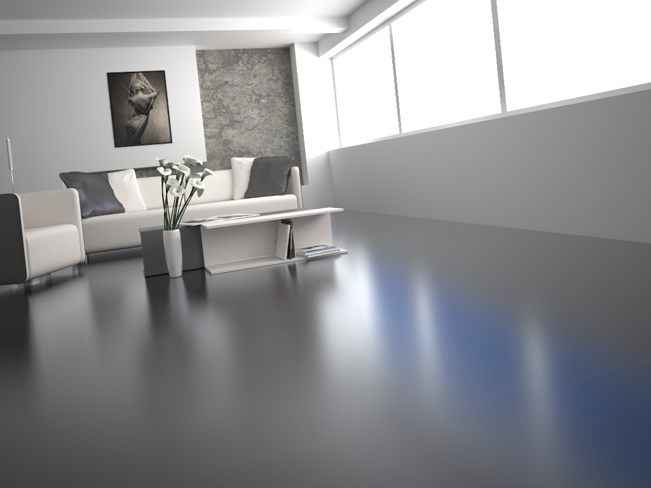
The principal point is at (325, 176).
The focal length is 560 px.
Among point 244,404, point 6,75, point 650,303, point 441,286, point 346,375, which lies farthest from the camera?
point 6,75

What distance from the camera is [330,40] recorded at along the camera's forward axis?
309 inches

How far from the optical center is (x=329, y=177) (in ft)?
27.6

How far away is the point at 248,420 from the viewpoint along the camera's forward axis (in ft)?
4.64

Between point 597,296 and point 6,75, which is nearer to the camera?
point 597,296

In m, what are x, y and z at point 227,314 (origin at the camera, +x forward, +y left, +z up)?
(2.54, 0.45, -0.62)

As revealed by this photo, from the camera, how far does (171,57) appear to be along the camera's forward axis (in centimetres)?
771

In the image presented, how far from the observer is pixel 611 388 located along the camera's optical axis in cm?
139

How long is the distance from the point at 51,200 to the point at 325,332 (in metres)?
3.23

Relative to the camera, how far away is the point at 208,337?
2.20 meters

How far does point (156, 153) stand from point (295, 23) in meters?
2.59

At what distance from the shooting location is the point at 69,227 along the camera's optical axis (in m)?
4.32

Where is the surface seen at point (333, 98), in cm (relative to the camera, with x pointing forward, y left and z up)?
(845, -12, 119)

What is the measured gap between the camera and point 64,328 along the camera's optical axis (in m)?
2.58

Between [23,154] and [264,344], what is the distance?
6.30 m

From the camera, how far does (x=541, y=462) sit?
3.59 ft

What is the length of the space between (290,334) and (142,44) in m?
6.26

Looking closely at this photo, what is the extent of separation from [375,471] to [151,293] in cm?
236

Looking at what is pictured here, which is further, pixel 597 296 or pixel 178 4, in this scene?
pixel 178 4

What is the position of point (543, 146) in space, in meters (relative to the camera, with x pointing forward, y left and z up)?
(3.96, -1.55, 0.22)

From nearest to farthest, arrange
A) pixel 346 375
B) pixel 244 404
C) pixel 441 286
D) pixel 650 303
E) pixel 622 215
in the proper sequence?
1. pixel 244 404
2. pixel 346 375
3. pixel 650 303
4. pixel 441 286
5. pixel 622 215

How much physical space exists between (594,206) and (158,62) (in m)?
5.97

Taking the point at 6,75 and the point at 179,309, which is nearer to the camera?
the point at 179,309
